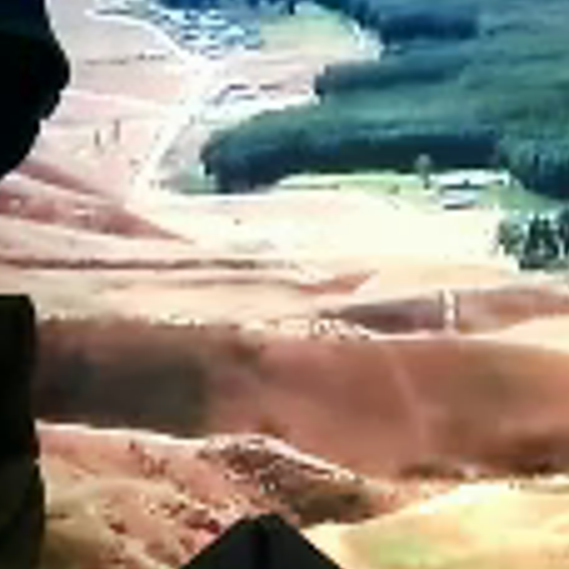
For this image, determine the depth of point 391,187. 18.2 in
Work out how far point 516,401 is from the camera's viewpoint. 16.9 in
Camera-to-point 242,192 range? 18.6 in
